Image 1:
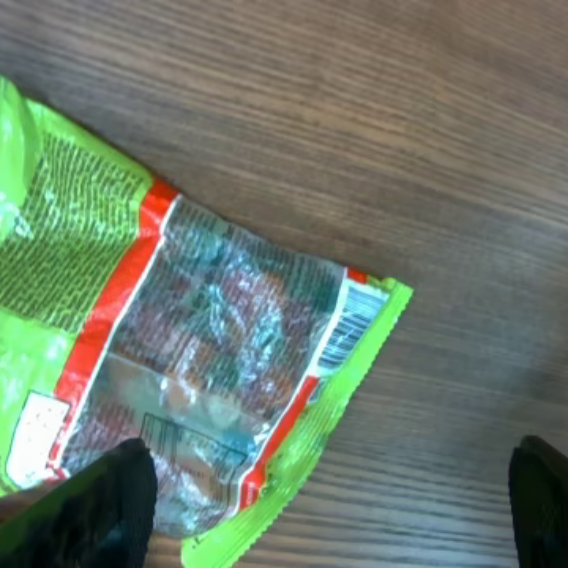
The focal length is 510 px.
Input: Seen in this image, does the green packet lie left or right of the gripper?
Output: left
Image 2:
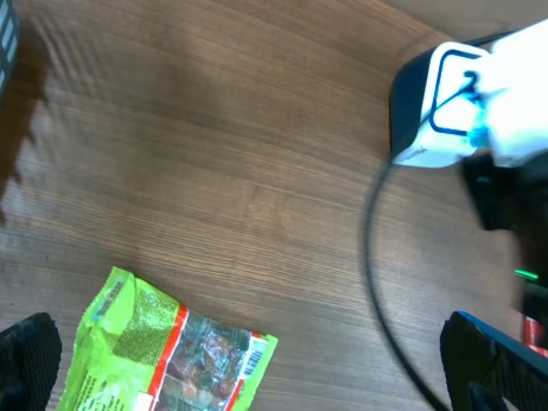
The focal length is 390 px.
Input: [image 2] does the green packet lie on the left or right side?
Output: left
